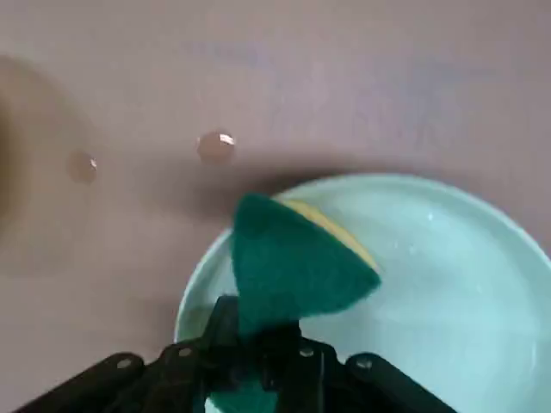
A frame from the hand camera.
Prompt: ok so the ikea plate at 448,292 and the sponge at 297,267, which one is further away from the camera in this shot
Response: The ikea plate.

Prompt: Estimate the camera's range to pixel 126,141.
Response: 16.5 cm.

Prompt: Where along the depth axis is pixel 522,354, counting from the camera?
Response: 15.6 cm.

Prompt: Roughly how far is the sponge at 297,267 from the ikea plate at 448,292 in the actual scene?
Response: 7.8 cm.

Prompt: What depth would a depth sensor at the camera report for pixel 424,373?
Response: 16.7 cm.

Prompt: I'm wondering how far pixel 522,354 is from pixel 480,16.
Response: 15.3 cm.

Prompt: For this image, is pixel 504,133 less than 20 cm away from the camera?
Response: Yes.

